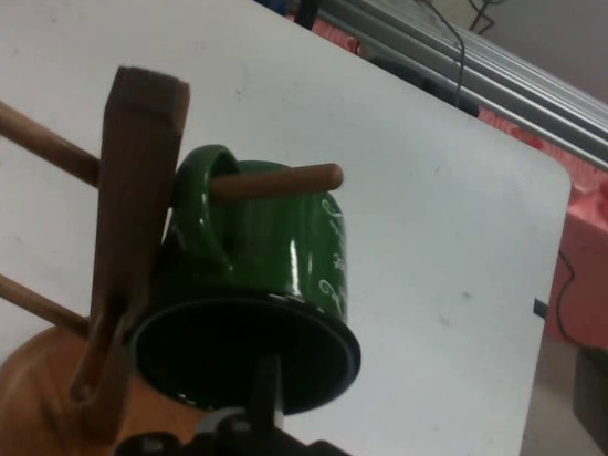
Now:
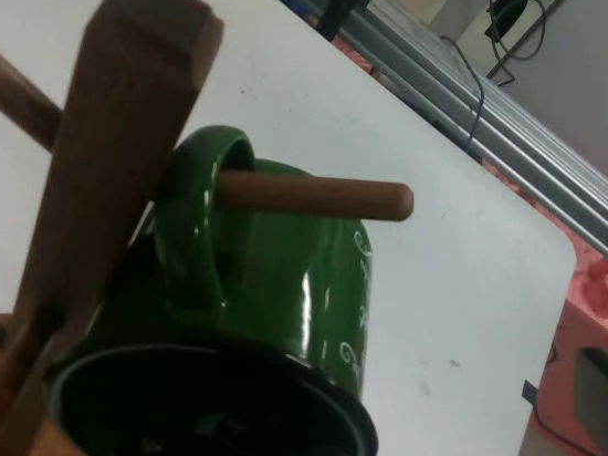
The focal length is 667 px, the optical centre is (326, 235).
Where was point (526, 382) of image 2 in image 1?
[536, 300]
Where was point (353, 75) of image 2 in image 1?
[335, 56]
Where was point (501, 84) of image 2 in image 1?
[481, 31]
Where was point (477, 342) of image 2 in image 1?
[485, 273]
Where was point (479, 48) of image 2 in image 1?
[453, 2]
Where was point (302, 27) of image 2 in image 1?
[282, 23]
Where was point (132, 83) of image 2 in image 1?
[139, 138]
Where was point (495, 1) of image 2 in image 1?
out of view
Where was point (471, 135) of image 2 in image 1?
[459, 84]
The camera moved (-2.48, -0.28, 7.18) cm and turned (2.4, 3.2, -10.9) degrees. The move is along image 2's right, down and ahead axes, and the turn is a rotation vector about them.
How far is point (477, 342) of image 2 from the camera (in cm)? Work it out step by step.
Match in image 1: (485, 273)
Lens distortion: small
Without the rotation = (485, 273) rotated by (-2.4, -3.2, 10.9) degrees = (434, 326)
Disparity in x = 434 − 477 = -43 px
Pixels from centre = 434 − 326 = 108 px
Depth = (focal length × move right − pixels from centre × move ahead) ÷ disparity = (667 × (-2.48) − 108 × 7.18) ÷ (-43) = (-1654.16 − 775.44) ÷ (-43) = -2429.6 ÷ (-43) = 56.5 cm
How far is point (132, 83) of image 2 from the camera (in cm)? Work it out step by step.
Match in image 1: (139, 138)
Lens distortion: small
Without the rotation = (139, 138) rotated by (-2.4, -3.2, 10.9) degrees = (119, 127)
Disparity in y = 127 − 83 = 44 px
Pixels from centre = 127 − 235 = -108 px
Depth = (focal length × move down − pixels from centre × move ahead) ÷ disparity = (667 × (-0.28) − (-108) × 7.18) ÷ 44 = (-186.76 − (-775.44)) ÷ 44 = 588.68 ÷ 44 = 13.4 cm
